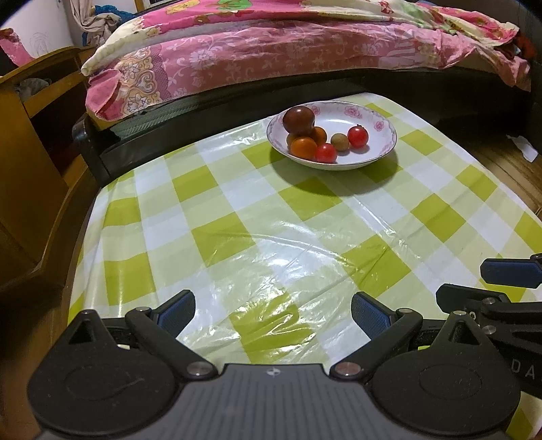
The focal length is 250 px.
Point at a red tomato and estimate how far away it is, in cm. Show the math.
Location: (326, 153)
Edges: (315, 152), (337, 154)
Size in pixels = √((337 − 315)² + (154 − 152)²) = 22 px
Actual size ≈ 2.7 cm
Depth = focal length × actual size ÷ size in pixels = 250 × 2.7 ÷ 22 = 30.7 cm
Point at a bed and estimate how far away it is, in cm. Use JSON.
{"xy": [288, 58], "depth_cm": 35.3}
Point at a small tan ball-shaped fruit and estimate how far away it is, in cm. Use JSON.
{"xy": [339, 141], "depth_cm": 31.0}
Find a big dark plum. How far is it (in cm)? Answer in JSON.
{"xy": [298, 119], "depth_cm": 29.0}
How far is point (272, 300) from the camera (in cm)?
21.1
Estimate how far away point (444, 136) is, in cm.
32.7
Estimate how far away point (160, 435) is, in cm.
3.5
